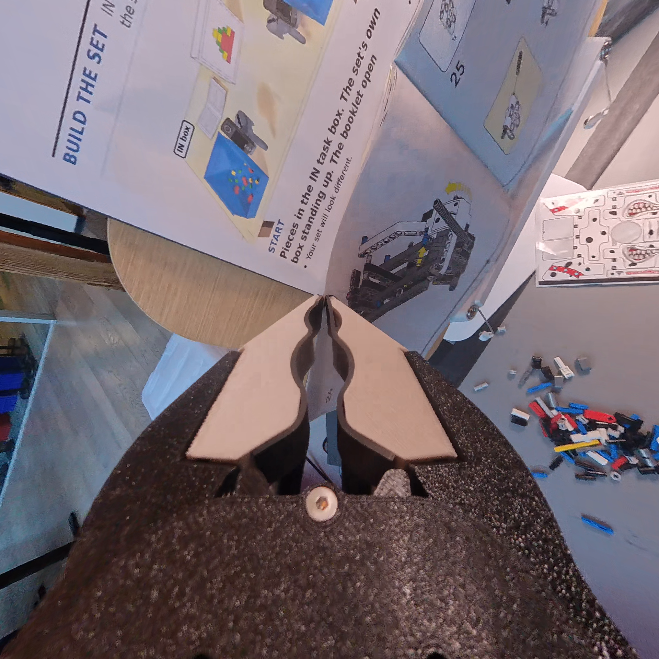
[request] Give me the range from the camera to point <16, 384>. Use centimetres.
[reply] Around 329.7cm.
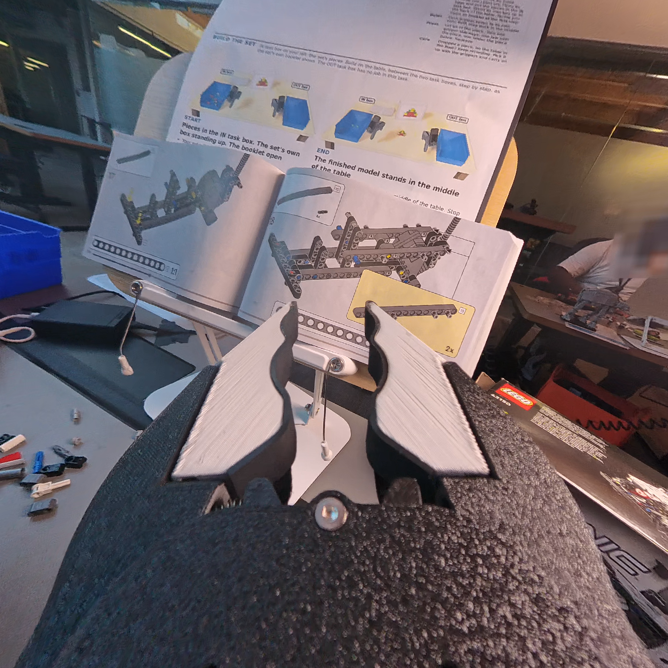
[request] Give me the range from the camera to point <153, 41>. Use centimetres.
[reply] Around 379.5cm.
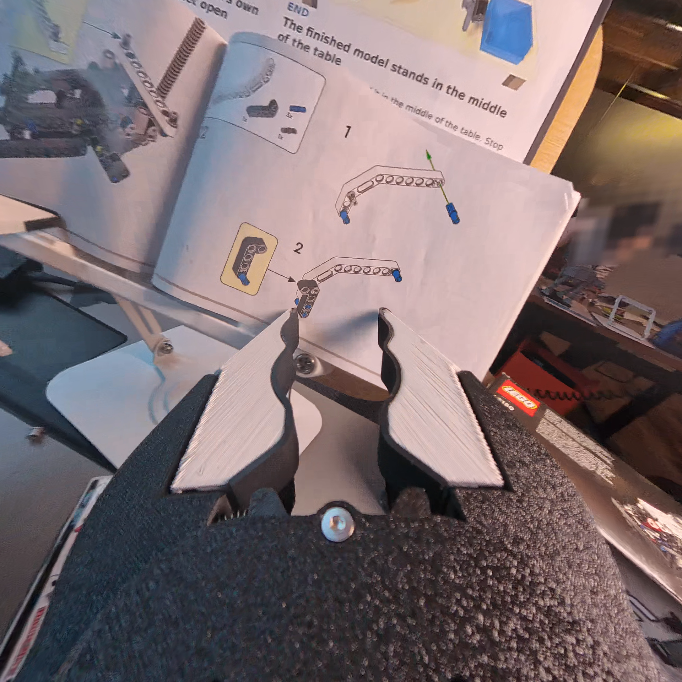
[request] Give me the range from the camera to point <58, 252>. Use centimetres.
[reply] Around 15.1cm.
